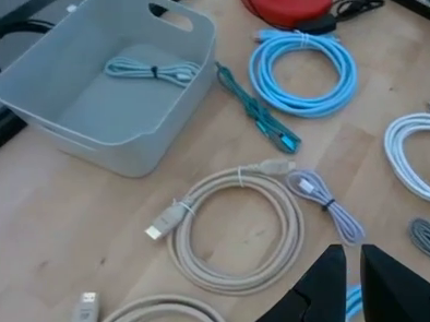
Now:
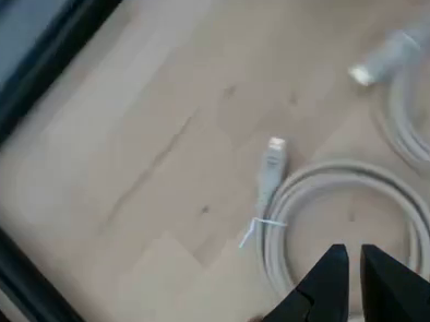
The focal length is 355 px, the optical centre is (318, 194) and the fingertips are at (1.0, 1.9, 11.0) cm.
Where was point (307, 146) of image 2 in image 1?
[118, 293]
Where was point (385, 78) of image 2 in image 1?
[171, 231]
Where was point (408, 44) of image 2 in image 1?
[183, 207]
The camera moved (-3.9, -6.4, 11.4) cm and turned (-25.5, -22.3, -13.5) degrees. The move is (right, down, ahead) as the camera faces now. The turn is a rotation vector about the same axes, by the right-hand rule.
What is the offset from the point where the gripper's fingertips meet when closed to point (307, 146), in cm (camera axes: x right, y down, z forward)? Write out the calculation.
Same point in image 1: (118, 293)
Lens distortion: small
Without the rotation = (118, 293) rotated by (25.5, 22.3, 13.5) degrees = (277, 101)
Parallax in y = 101 − 146 = -45 px
Pixels from centre = 101 − 194 = -93 px
Depth = (focal length × move down − pixels from centre × move ahead) ÷ parallax = (355 × (-6.4) − (-93) × 11.4) ÷ (-45) = (-2272 − (-1060.2)) ÷ (-45) = -1211.8 ÷ (-45) = 26.9 cm
Right of the camera = (x − centre x) × depth ÷ focal length = (307 − 318) × 26.9 ÷ 355 = -0.8 cm
Down from the camera = (y − centre y) × depth ÷ focal length = (146 − 194) × 26.9 ÷ 355 = -3.6 cm
From the fingertips = (right, down, depth) − fingertips = (-0.8, -3.6, 26.9) − (1.0, 1.9, 11.0) = (-1.8, -5.5, 15.9) cm
If I closed now, would that point be between the fingertips? no
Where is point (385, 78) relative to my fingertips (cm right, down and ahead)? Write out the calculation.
Same point in image 1: (171, 231)
Lens distortion: small
Without the rotation = (171, 231) rotated by (25.5, 22.3, 13.5) degrees = (328, 51)
Parallax in x = 328 − 385 = -57 px
Pixels from centre = 328 − 318 = 10 px
Depth = (focal length × move right − pixels from centre × move ahead) ÷ parallax = (355 × (-3.9) − 10 × 11.4) ÷ (-57) = (-1384.5 − 114) ÷ (-57) = -1498.5 ÷ (-57) = 26.3 cm
Right of the camera = (x − centre x) × depth ÷ focal length = (385 − 318) × 26.3 ÷ 355 = 5.0 cm
Down from the camera = (y − centre y) × depth ÷ focal length = (78 − 194) × 26.3 ÷ 355 = -8.6 cm
From the fingertips = (right, down, depth) − fingertips = (5.0, -8.6, 26.3) − (1.0, 1.9, 11.0) = (4.0, -10.5, 15.3) cm
If I closed now, would that point be between the fingertips? no
